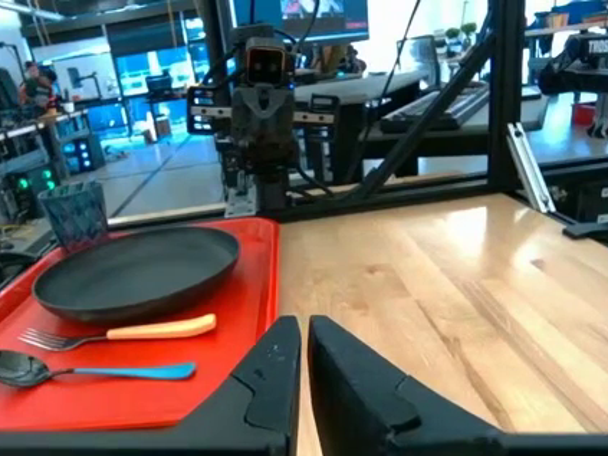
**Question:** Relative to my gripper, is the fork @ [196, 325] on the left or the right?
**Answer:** left

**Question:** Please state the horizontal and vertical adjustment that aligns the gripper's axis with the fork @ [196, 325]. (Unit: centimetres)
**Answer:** left by 7.4, down by 15.9

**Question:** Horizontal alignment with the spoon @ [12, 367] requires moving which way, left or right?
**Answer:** left

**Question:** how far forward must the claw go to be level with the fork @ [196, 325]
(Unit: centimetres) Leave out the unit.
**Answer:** 31.5

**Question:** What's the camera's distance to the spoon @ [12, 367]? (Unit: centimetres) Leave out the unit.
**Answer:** 41.7

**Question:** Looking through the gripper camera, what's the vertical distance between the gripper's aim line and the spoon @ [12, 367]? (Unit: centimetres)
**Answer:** down by 17.4

